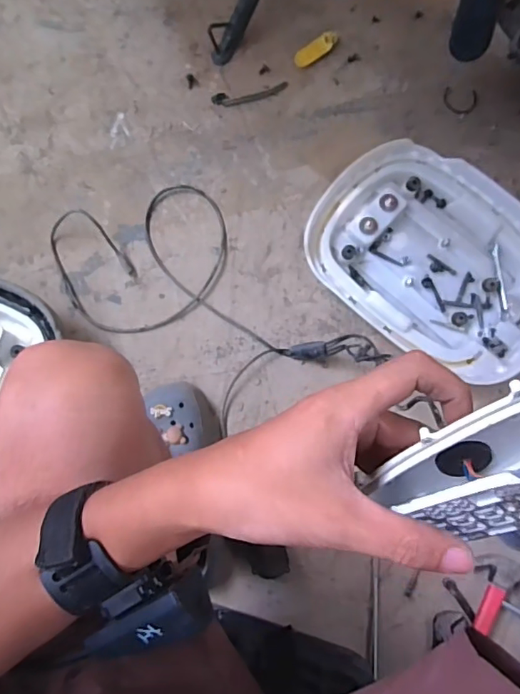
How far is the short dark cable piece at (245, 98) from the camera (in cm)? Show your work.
Opposite edges: (211, 101), (287, 87)
Actual size ≈ 11.9 cm
Size in pixels = √((287 - 211)² + (101 - 87)²) = 77 px
Focal length ≈ 510 px
Distance = focal length × actual size / size in pixels = 510 × 11.9 / 77 = 78.8 cm
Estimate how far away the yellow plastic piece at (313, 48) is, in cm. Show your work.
Opposite edges: (295, 65), (337, 35)
Actual size ≈ 8.1 cm
Size in pixels = √((337 - 295)² + (65 - 35)²) = 52 px
Distance = focal length × actual size / size in pixels = 510 × 8.1 / 52 = 79.4 cm
